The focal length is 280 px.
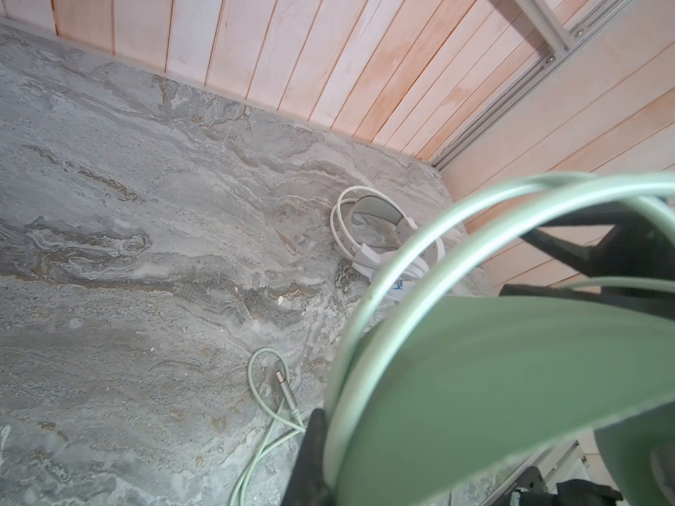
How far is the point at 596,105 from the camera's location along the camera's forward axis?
65.7 cm

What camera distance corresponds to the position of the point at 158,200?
368 millimetres

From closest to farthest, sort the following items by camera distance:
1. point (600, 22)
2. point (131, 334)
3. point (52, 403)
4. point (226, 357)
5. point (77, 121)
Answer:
point (52, 403) → point (131, 334) → point (226, 357) → point (77, 121) → point (600, 22)

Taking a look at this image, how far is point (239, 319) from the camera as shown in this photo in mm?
356

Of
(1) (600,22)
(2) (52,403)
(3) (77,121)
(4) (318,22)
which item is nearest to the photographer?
(2) (52,403)

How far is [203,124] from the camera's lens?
0.466 m

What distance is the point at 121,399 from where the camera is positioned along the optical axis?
26.2 centimetres

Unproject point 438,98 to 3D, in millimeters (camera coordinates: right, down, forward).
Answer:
(255, -368, 740)

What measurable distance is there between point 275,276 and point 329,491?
1.195ft

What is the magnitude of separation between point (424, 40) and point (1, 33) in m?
0.668

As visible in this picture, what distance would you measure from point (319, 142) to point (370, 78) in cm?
17.4

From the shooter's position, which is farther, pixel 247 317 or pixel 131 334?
pixel 247 317

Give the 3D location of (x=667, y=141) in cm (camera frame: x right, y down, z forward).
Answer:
(64.8, -20.6, 57.8)

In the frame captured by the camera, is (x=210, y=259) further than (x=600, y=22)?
No

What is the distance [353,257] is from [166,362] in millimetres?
299

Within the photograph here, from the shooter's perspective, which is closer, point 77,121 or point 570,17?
point 77,121

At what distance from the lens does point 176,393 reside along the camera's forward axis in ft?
0.944

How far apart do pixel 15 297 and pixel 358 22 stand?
2.020 ft

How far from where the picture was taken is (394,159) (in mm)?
781

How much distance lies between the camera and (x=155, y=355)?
0.958 feet

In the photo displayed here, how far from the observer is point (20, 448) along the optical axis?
216mm

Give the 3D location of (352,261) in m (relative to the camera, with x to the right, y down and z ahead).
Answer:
(0.024, 0.015, 0.509)

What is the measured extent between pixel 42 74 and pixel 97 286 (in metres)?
0.285
